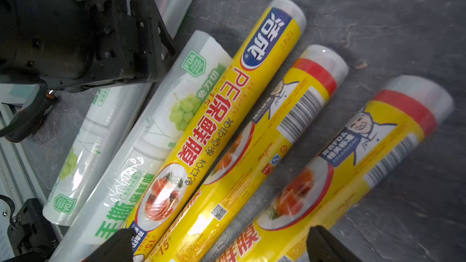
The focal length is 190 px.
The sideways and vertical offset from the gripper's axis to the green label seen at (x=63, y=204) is 7 inches left and 3 inches down.
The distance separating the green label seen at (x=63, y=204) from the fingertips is 8 inches.
